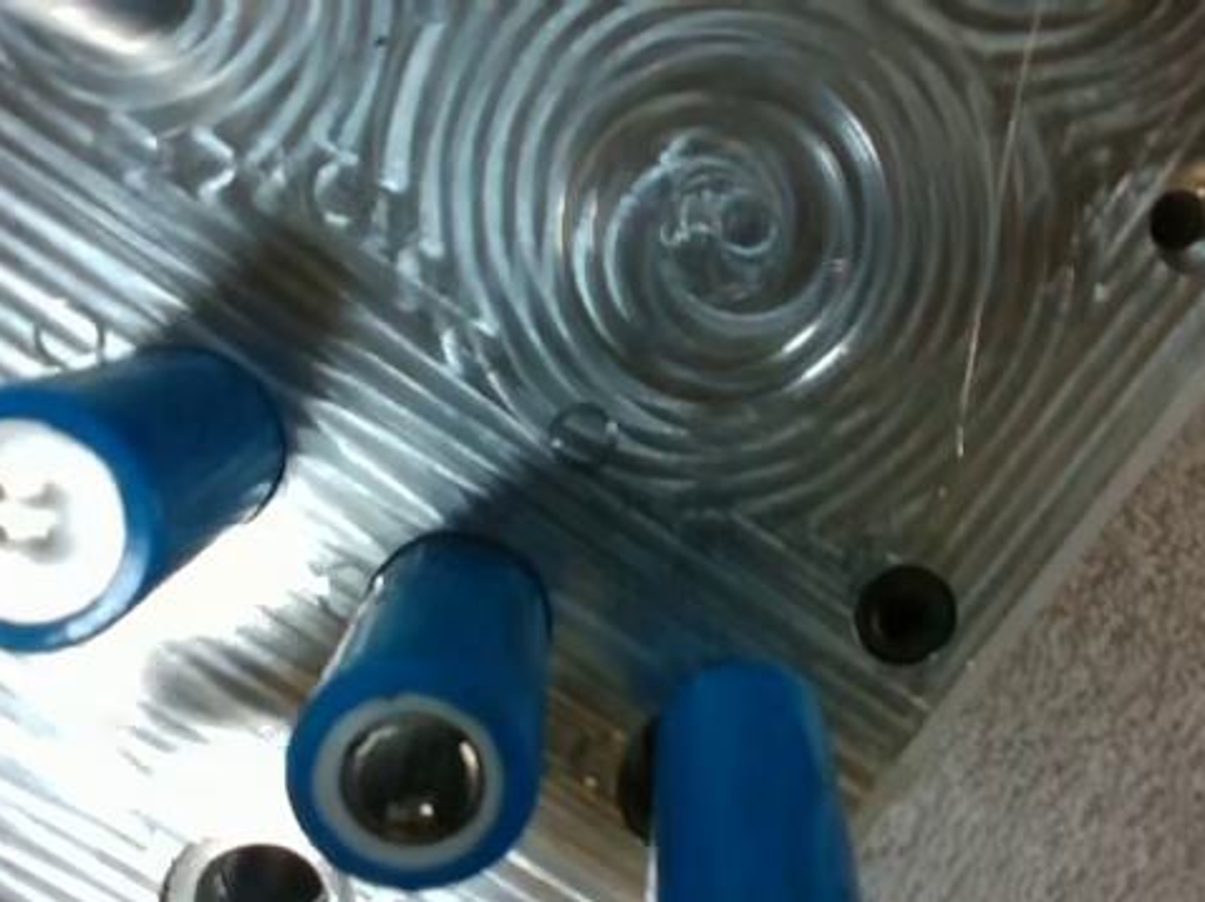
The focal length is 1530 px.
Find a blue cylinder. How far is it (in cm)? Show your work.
Pixel: (417, 742)
Edge pixels: (310, 700), (544, 721)
Size in pixels = sqrt((544 - 310)^2 + (721 - 700)^2) = 235 px
Actual size: about 1.8 cm
Depth = focal length * actual size / size in pixels = 1530 * 1.8 / 235 = 11.7 cm
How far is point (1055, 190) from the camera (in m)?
0.145
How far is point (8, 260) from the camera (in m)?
0.139
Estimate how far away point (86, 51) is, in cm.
13.5
